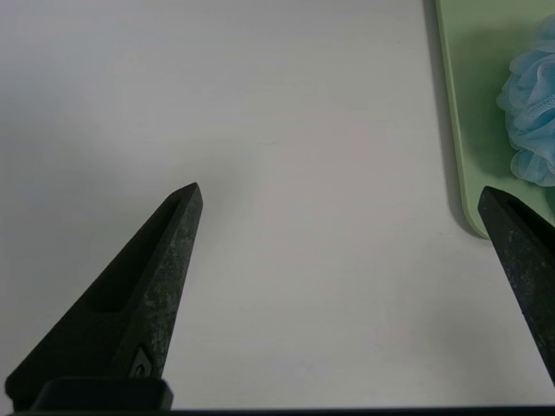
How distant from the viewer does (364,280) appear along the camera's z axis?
28.4 centimetres

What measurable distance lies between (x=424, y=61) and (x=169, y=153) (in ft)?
0.738

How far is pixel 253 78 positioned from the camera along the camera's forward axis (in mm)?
302

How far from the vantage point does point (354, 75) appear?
30.5 centimetres

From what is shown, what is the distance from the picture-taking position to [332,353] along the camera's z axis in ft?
0.908

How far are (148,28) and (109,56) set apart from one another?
1.50 inches

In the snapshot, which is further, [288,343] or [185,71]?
[185,71]

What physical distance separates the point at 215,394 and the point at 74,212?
167 mm

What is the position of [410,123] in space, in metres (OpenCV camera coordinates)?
(0.111, -0.070, 0.301)

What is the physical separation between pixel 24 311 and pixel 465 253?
13.01 inches

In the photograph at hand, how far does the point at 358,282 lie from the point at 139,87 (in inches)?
8.93

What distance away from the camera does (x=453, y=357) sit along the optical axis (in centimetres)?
27.9

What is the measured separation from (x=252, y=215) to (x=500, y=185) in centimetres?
20.6

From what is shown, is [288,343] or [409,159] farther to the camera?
[409,159]

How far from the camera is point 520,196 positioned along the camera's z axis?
29.5 centimetres

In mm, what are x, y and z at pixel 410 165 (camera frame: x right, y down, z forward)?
(109, -35, 297)

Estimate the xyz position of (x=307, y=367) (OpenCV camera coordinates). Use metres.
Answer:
(0.023, 0.119, 0.275)

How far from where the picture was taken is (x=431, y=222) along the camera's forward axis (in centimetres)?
29.2

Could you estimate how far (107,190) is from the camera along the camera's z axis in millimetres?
287

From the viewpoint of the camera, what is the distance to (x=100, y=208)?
28.5cm
